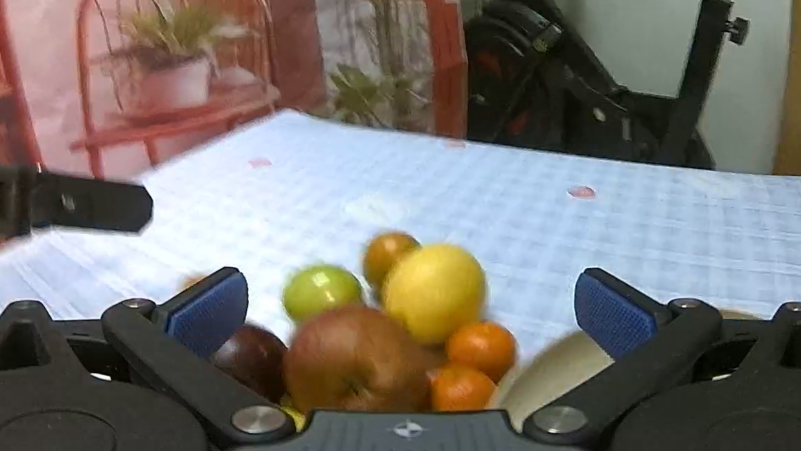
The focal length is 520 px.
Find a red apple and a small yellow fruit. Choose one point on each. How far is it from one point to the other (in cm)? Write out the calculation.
Red apple: at (253, 354), depth ≈ 20.6 cm
Small yellow fruit: at (437, 286), depth ≈ 26.2 cm
Gap in the image plane ≈ 8.5 cm
Depth gap = 26.2 - 20.6 = 5.6 cm
Distance = √(gap in the image plane² + depth gap²) = √(8.5² + 5.6²) = 10.2 cm
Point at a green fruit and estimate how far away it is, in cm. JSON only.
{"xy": [314, 289], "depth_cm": 27.7}
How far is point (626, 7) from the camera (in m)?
1.233
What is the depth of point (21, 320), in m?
0.068
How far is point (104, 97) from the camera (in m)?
0.839
